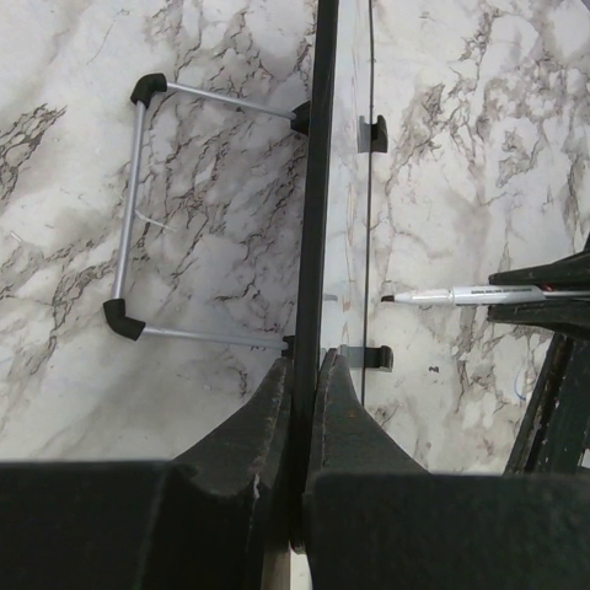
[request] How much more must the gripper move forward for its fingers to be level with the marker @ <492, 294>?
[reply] About 0.090 m.
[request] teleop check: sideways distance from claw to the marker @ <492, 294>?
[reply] Right: 0.087 m.
